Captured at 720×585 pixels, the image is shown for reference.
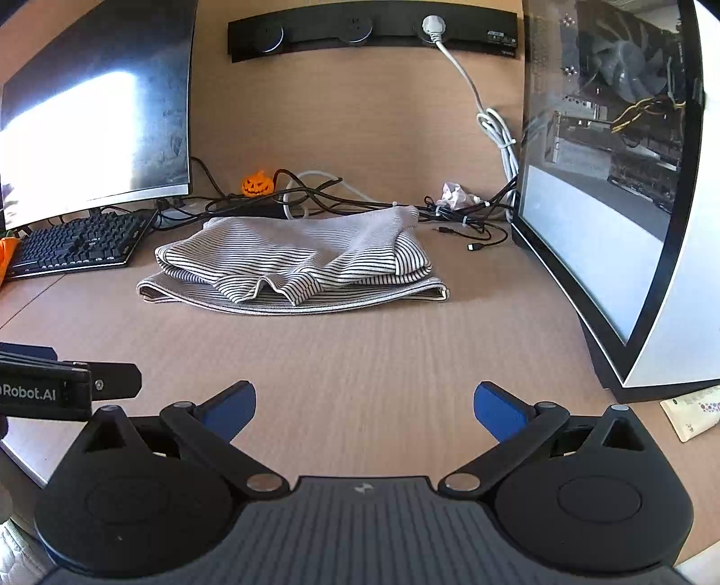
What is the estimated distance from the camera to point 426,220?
521mm

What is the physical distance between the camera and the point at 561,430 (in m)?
0.07

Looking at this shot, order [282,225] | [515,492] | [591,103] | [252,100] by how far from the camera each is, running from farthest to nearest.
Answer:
1. [252,100]
2. [282,225]
3. [591,103]
4. [515,492]

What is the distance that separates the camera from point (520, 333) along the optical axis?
0.868ft

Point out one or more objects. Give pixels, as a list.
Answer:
- computer case [617, 189]

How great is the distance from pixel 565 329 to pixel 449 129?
0.38 m

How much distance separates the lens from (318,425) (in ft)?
0.62

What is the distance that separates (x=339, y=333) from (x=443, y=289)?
0.339 ft

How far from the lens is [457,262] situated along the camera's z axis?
39.5 centimetres

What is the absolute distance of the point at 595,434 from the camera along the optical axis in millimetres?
63

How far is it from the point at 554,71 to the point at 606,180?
7.30 inches

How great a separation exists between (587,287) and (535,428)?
245 millimetres

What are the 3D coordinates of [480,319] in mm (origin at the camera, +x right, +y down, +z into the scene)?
(103, 12, 283)

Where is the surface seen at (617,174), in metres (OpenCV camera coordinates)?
(0.216, -0.112, 0.209)

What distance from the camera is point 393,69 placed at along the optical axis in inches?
17.40

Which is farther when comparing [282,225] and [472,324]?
[282,225]

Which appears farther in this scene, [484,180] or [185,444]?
[484,180]

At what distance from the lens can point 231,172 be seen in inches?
22.06
